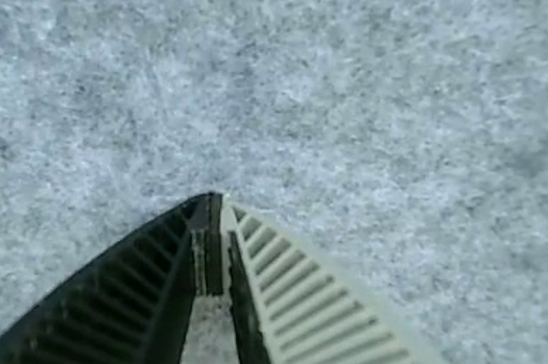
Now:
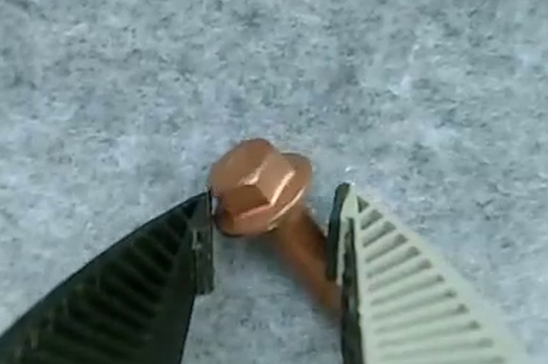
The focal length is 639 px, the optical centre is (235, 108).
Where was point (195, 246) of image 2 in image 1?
on the gripper
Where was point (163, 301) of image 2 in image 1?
on the gripper
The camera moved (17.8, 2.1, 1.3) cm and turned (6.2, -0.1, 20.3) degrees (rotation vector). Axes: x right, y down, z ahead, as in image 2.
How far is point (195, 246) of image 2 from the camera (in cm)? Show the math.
Match in image 1: it moves with the camera, so can't triangulate
Depth by eye ≈ 11.2 cm
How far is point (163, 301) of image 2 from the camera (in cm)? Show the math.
Match in image 1: it moves with the camera, so can't triangulate
Depth by eye ≈ 9.8 cm
